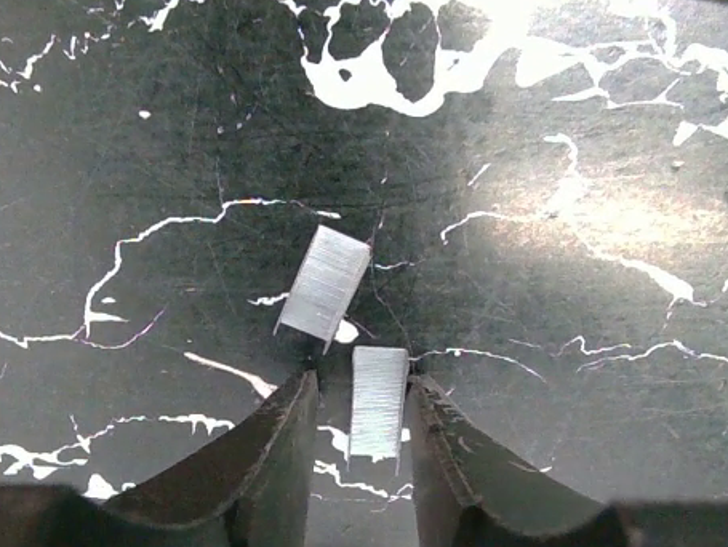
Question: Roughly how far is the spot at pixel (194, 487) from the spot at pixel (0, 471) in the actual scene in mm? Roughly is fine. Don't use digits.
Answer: one hundred sixteen millimetres

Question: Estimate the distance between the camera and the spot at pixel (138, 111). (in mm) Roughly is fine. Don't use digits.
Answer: one hundred thirty millimetres

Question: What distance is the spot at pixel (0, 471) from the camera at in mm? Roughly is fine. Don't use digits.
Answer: one hundred sixty-four millimetres

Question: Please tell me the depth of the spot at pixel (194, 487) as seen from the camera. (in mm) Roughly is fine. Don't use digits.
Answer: eighty millimetres

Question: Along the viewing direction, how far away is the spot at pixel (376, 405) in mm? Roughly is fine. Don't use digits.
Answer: one hundred fifty-three millimetres

